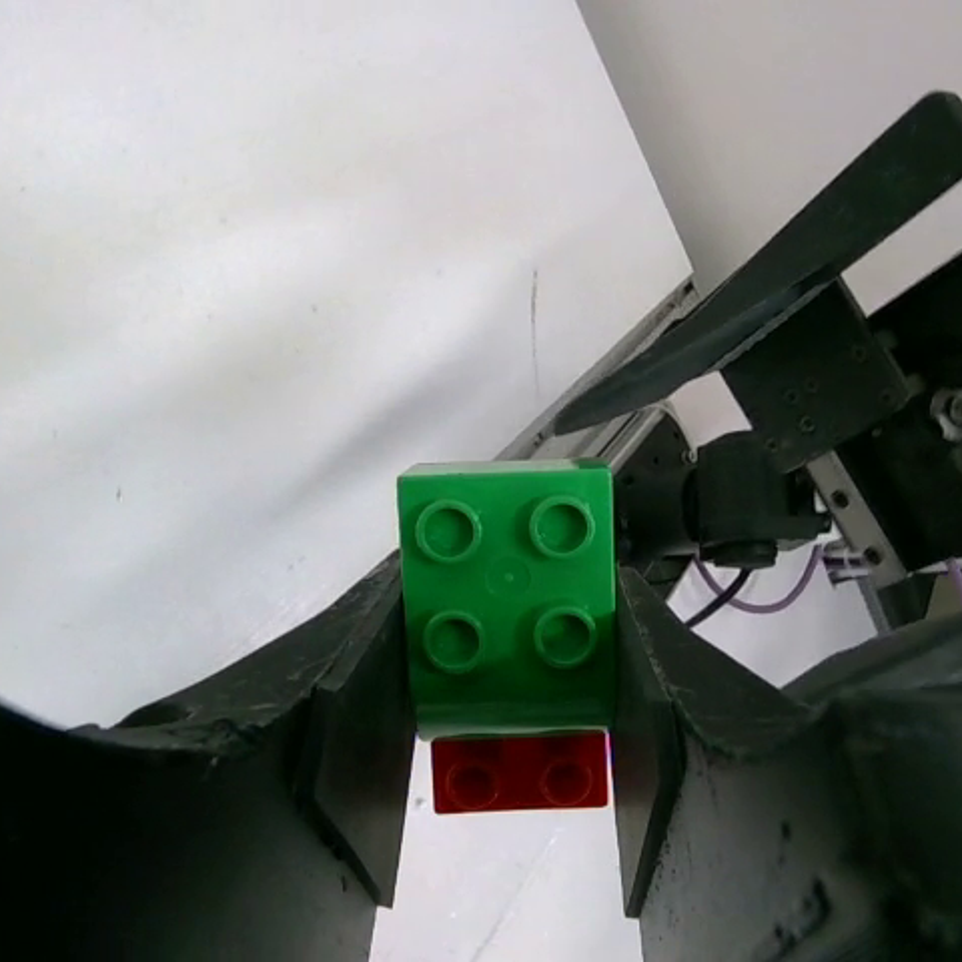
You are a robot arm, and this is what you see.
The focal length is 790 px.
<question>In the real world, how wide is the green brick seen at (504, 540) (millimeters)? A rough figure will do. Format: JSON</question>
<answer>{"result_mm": 31}</answer>
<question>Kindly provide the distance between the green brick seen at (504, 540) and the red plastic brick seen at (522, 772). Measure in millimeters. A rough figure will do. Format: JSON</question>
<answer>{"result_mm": 42}</answer>
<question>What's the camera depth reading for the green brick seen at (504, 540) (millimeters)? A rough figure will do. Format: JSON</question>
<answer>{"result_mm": 116}</answer>
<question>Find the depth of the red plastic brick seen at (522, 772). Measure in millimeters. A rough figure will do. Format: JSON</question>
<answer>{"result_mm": 130}</answer>
